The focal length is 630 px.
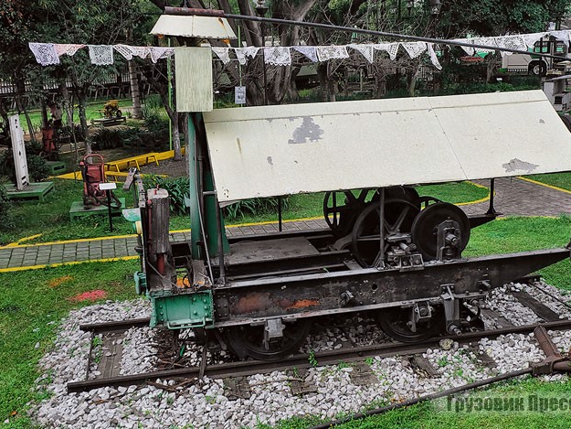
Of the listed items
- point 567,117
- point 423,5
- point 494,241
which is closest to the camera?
point 494,241

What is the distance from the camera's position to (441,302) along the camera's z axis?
24.4 feet

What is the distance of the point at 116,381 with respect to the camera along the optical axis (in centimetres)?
704

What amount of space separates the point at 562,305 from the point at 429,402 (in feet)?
11.5

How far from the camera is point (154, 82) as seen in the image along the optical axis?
19.6 metres

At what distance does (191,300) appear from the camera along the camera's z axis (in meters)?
7.00

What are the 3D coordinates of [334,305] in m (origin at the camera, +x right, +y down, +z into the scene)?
(0.59, 1.07, 7.43)

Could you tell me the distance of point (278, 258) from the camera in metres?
8.18

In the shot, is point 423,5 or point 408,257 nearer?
point 408,257

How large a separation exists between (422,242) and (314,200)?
316 inches

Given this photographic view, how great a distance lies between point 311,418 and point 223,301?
1.67 metres

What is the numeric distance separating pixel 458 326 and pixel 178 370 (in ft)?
11.1

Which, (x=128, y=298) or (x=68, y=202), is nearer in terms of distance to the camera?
(x=128, y=298)

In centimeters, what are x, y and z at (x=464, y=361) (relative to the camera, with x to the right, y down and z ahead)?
(211, 173, 733)

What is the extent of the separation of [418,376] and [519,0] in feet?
72.1

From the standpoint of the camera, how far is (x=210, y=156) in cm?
693

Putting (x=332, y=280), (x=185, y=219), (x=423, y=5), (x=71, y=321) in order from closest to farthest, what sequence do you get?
(x=332, y=280) < (x=71, y=321) < (x=185, y=219) < (x=423, y=5)

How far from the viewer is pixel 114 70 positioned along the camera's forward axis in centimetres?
1729

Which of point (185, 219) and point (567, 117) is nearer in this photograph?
point (185, 219)

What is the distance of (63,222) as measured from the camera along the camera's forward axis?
45.8ft

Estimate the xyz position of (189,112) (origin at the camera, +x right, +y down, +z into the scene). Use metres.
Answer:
(-1.06, -1.14, 6.98)

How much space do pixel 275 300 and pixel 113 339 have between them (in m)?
2.46

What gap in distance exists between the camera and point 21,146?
1616 centimetres
